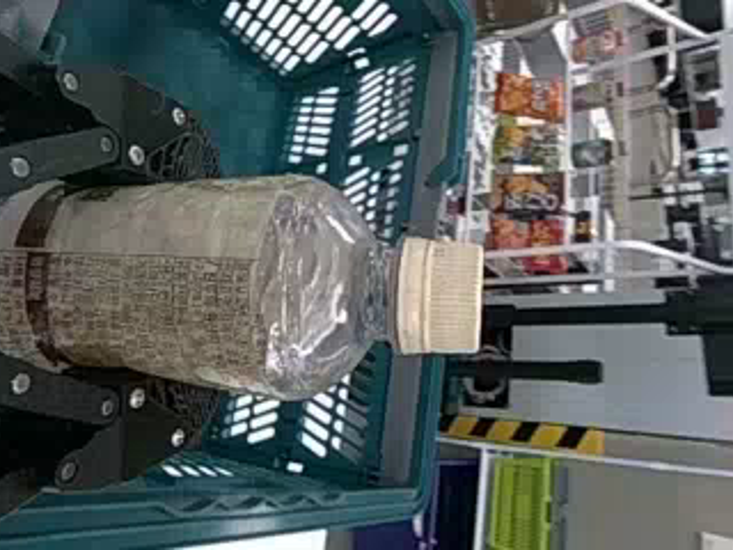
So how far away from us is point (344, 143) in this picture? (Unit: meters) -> It's roughly 0.512 m from the lens.
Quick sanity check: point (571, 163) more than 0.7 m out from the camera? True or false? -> true
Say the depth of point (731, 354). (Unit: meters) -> Somewhere near 1.093 m.
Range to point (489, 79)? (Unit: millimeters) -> 1663 mm from the camera.
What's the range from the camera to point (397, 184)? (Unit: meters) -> Roughly 0.449 m from the viewpoint.
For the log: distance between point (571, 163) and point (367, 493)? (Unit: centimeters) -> Straight line: 117.1 cm.
